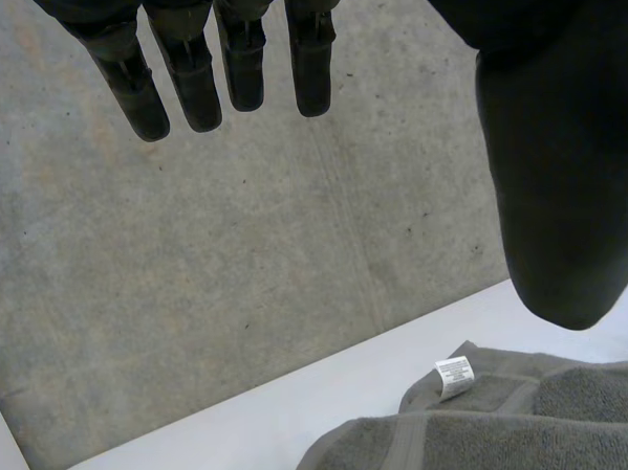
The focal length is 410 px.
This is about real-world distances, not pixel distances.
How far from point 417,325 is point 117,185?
52.1 centimetres

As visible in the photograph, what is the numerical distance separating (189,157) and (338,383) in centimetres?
40.3

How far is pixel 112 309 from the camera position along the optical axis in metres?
0.617

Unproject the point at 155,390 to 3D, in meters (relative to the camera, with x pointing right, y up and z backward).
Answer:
(-0.245, -0.242, -0.641)

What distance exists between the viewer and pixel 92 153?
0.589 meters

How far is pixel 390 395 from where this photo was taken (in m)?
0.546

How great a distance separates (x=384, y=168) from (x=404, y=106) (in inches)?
4.25

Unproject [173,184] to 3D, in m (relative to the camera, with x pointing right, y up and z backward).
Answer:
(-0.209, 0.075, -0.616)

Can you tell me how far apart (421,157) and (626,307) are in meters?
0.373

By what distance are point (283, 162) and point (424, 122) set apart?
0.817 feet

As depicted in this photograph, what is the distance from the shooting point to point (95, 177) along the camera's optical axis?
59.4 cm

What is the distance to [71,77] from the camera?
1.880 feet

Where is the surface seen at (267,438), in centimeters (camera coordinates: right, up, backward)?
(-6.0, -26.4, -53.4)

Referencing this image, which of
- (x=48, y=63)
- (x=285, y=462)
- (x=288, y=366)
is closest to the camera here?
(x=285, y=462)

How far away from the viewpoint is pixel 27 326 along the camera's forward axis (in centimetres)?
59.7

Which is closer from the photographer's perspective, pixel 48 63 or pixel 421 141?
pixel 48 63

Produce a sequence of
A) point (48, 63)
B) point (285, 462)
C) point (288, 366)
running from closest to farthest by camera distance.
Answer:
1. point (285, 462)
2. point (48, 63)
3. point (288, 366)

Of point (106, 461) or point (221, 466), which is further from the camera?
point (106, 461)

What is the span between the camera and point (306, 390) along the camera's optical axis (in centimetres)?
61.4

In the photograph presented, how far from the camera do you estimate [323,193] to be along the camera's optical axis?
664 mm

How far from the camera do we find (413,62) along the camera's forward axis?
2.211 feet

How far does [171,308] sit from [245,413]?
19.4 centimetres

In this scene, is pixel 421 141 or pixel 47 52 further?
pixel 421 141
